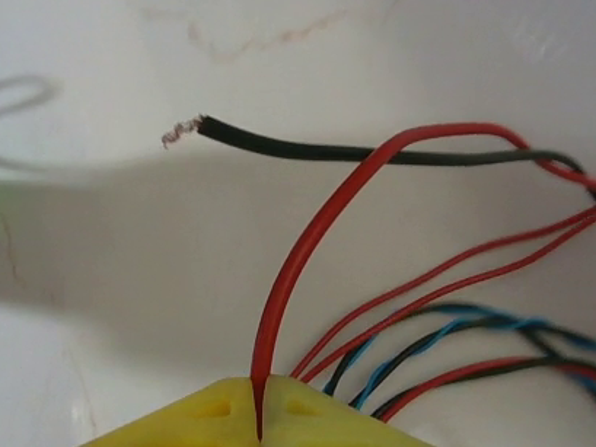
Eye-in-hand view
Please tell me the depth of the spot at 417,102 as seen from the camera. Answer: 311 mm.
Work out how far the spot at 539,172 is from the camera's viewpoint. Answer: 288 mm.
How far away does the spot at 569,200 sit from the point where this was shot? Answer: 281 mm.
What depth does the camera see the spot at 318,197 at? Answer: 290 mm.
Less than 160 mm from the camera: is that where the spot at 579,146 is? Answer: No.
